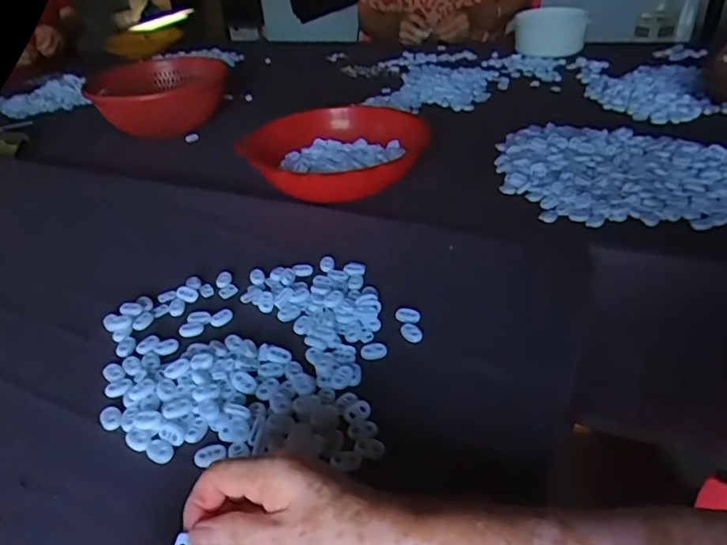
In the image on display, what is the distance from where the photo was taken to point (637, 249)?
0.61 m

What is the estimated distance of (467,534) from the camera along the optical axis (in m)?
0.29

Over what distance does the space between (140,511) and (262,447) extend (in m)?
0.09

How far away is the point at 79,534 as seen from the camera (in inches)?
13.97

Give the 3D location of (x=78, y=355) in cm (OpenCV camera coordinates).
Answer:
(-26.2, 7.6, 49.6)

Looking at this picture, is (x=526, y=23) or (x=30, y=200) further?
(x=526, y=23)

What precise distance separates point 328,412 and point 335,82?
1014 millimetres

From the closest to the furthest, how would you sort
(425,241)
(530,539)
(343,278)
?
(530,539) → (343,278) → (425,241)

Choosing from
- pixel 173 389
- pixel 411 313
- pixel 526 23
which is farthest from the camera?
pixel 526 23

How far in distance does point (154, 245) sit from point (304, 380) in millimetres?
293

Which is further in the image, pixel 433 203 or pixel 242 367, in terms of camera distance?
pixel 433 203

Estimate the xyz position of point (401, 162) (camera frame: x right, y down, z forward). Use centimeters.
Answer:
(4.7, -13.7, 69.1)

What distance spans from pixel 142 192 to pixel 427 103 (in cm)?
56.2

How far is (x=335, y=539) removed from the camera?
10.99 inches

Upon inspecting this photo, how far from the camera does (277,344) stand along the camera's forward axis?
500 mm

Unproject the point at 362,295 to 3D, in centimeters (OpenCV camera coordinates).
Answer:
(-0.1, 2.2, 53.5)

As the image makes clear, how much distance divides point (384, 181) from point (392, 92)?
18.72 inches

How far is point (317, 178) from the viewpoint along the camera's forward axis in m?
0.66

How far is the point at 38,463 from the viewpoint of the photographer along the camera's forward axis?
0.40 metres

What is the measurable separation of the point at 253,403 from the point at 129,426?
95 mm

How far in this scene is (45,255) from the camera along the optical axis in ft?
2.05

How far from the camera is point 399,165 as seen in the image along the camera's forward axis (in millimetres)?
686

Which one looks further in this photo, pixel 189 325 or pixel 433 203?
pixel 433 203
